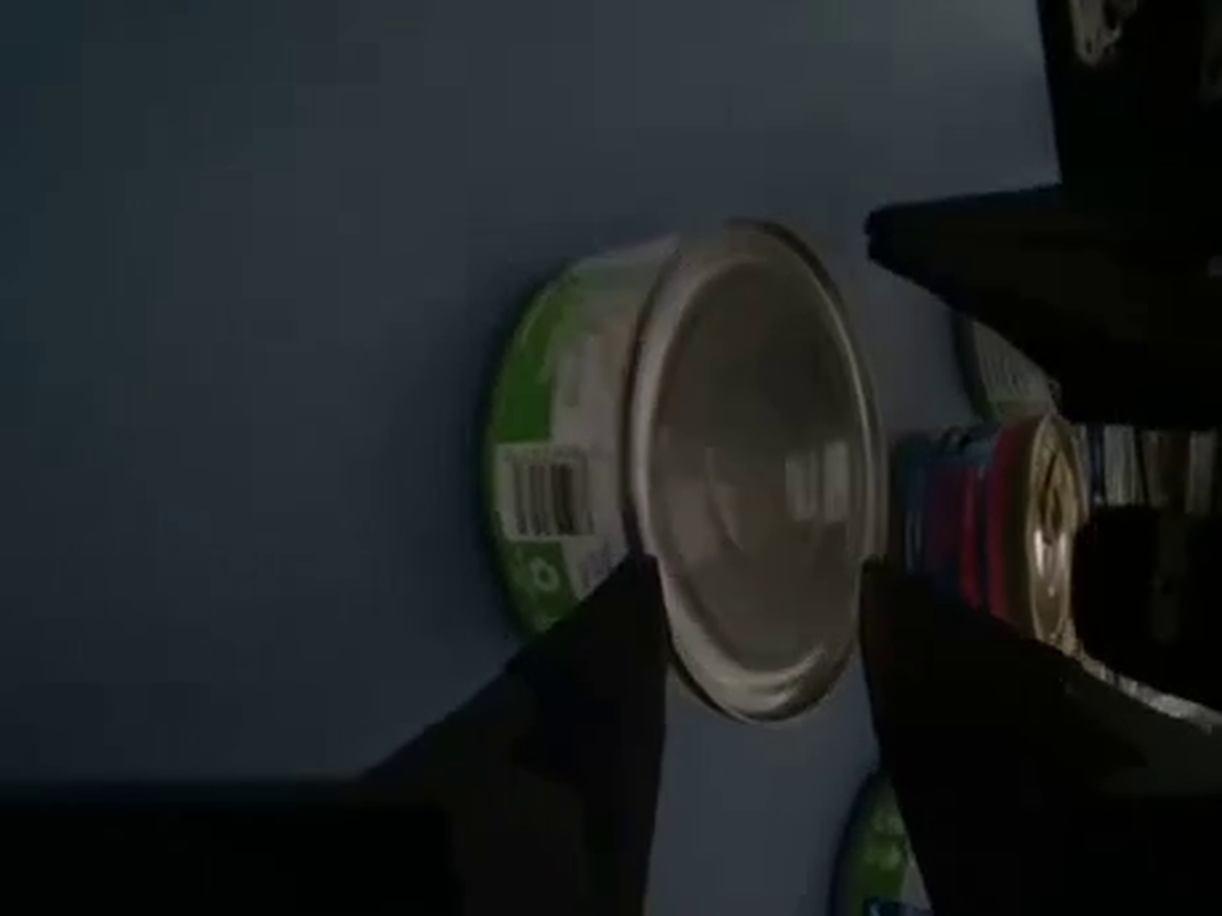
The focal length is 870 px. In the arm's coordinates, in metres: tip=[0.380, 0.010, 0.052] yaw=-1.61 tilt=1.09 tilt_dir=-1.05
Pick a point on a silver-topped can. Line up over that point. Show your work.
Silver-topped can: at (685, 464)
Going straight down, the gripper lands at: (449, 589)
Error right in the picture ≈ 0.018 m
Error up in the picture ≈ 0.020 m
Picture right, in the arm's axes = (cos(yaw), sin(yaw)) = (cos(-1.61), sin(-1.61)) = (-0.039, -0.999)
Picture up, in the arm's axes = (-sin(yaw), cos(yaw)) = (0.999, -0.039)
Move = error right * picture right + error up * picture up = 0.018 * (-0.039, -0.999) + 0.020 * (0.999, -0.039) = (0.019, -0.019) m
Target = tip + move = (0.380, 0.010) + (0.019, -0.019) = (0.399, -0.009) m
Distance to move = sqrt(0.019^2 + (-0.019)^2) = 0.027 m
Lined up before moving (within 0.02 m)? 0.027 >= 0.02, so no
